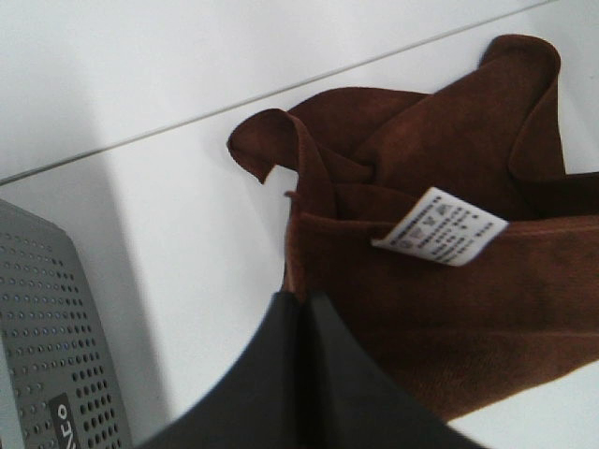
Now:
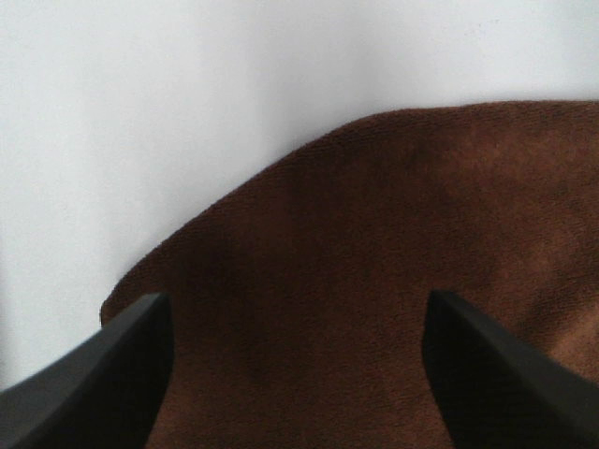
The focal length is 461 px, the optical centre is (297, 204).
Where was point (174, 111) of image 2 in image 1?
[231, 223]
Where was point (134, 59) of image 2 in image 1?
[209, 202]
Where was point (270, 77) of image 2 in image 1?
[273, 200]
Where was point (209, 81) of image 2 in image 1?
[245, 206]
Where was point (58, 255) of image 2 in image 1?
[185, 299]
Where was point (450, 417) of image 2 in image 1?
on the gripper
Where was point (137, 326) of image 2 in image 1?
on the gripper
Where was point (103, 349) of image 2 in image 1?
on the gripper
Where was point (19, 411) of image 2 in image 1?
on the gripper
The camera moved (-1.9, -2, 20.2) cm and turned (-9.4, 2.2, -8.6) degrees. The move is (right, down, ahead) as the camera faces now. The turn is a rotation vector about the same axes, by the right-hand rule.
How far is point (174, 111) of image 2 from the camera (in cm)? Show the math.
Same point in image 1: (231, 223)
Lens distortion: small
With the camera's turn undone = (231, 223) rotated by (9.4, -2.2, 8.6) degrees = (216, 136)
Shift in x = 216 - 174 = 42 px
Pixels from centre = 216 - 297 = -81 px
Depth = (focal length * move right - pixels from centre * move ahead) / shift = (461 * (-1.9) - (-81) * 20.2) / 42 = (-875.9 - (-1636.2)) / 42 = 760.3 / 42 = 18.1 cm
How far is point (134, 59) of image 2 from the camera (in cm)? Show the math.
Same point in image 1: (209, 202)
Lens distortion: small
With the camera's turn undone = (209, 202) rotated by (9.4, -2.2, 8.6) degrees = (196, 111)
Shift in x = 196 - 134 = 62 px
Pixels from centre = 196 - 297 = -101 px
Depth = (focal length * move right - pixels from centre * move ahead) / shift = (461 * (-1.9) - (-101) * 20.2) / 62 = (-875.9 - (-2040.2)) / 62 = 1164.3 / 62 = 18.8 cm
